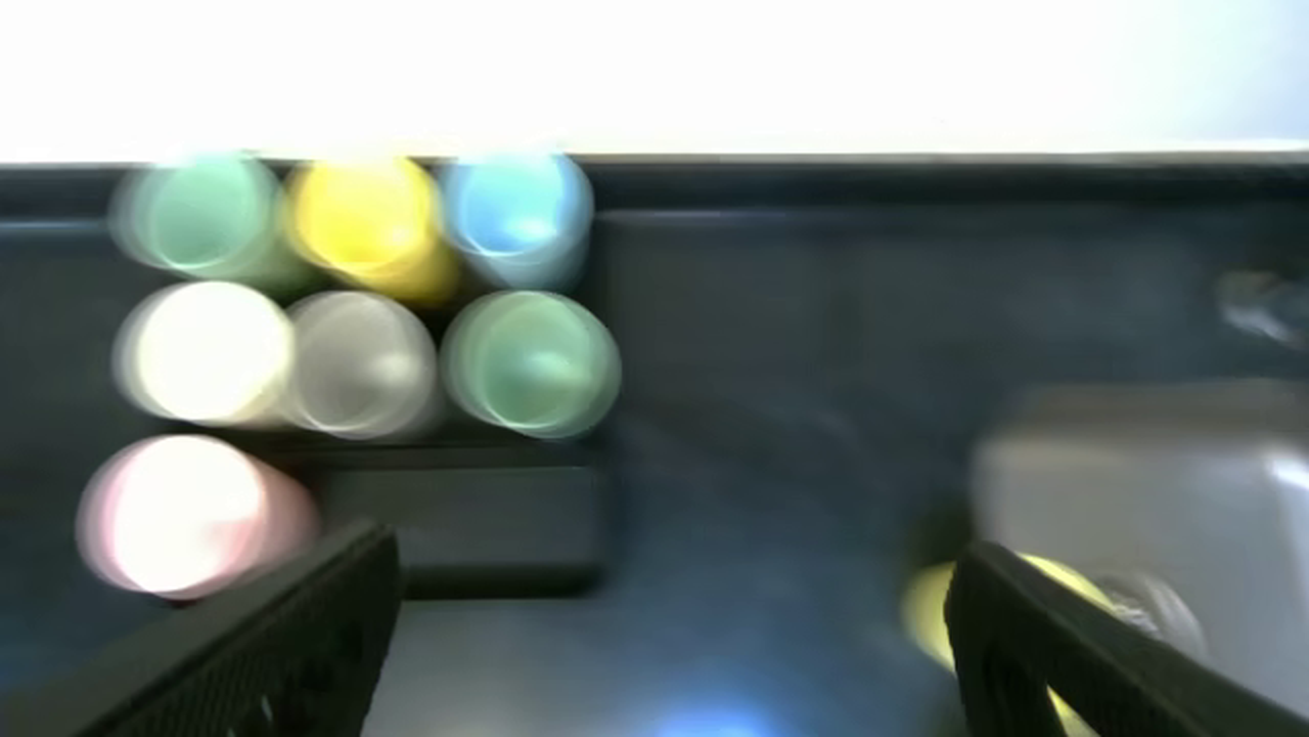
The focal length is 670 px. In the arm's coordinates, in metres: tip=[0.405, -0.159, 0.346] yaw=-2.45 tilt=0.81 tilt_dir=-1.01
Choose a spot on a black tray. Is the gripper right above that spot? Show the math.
Black tray: at (839, 304)
Where the gripper would land: (598, 603)
Error right in the image: about 0.156 m
Error up in the image: about 0.203 m
Image right, in the arm's axes = (cos(yaw), sin(yaw)) = (cos(-2.45), sin(-2.45)) = (-0.770, -0.638)
Image up, in the arm's axes = (-sin(yaw), cos(yaw)) = (0.638, -0.770)
Move = error right * image right + error up * image up = 0.156 * (-0.770, -0.638) + 0.203 * (0.638, -0.770) = (0.009, -0.256) m
Target = tip + move = (0.405, -0.159) + (0.009, -0.256) = (0.414, -0.415) m
Distance to move = sqrt(0.009^2 + (-0.256)^2) = 0.256 m
Lined up (within 0.02 m)? 0.256 >= 0.02, so no
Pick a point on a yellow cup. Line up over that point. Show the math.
Yellow cup: at (365, 205)
Where the gripper would land: (598, 603)
Error right in the image: about -0.143 m
Error up in the image: about 0.203 m
Image right, in the arm's axes = (cos(yaw), sin(yaw)) = (cos(-2.45), sin(-2.45)) = (-0.770, -0.638)
Image up, in the arm's axes = (-sin(yaw), cos(yaw)) = (0.638, -0.770)
Move = error right * image right + error up * image up = -0.143 * (-0.770, -0.638) + 0.203 * (0.638, -0.770) = (0.240, -0.065) m
Target = tip + move = (0.405, -0.159) + (0.240, -0.065) = (0.645, -0.224) m
Distance to move = sqrt(0.240^2 + (-0.065)^2) = 0.249 m
Lined up before moving (within 0.02 m)? 0.249 >= 0.02, so no
